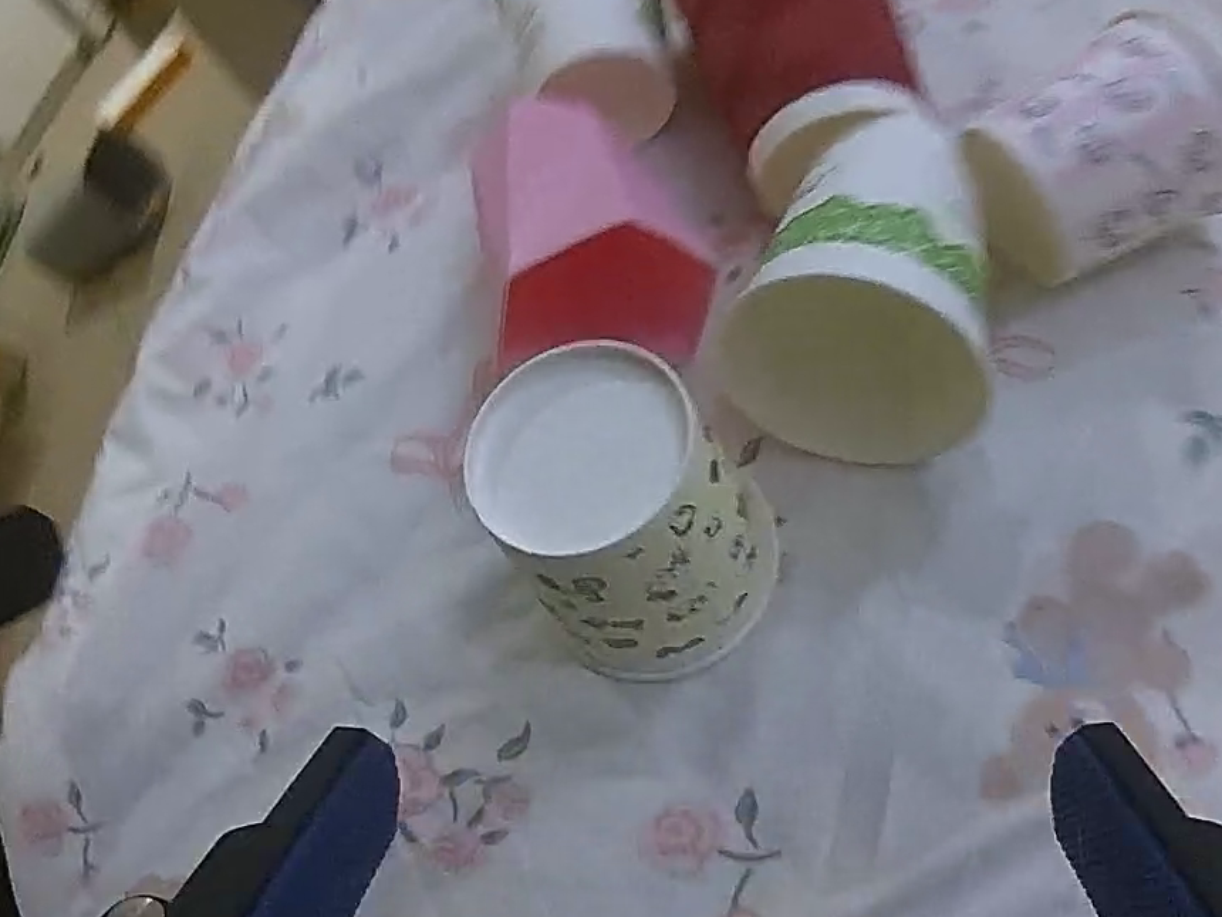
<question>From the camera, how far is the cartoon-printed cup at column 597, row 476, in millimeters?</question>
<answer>185mm</answer>
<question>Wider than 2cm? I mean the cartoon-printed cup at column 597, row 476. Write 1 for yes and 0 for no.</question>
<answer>1</answer>
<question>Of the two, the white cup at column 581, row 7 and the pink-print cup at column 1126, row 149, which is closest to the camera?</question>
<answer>the pink-print cup</answer>
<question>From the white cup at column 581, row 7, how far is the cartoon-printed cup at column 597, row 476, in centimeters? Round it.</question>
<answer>20cm</answer>
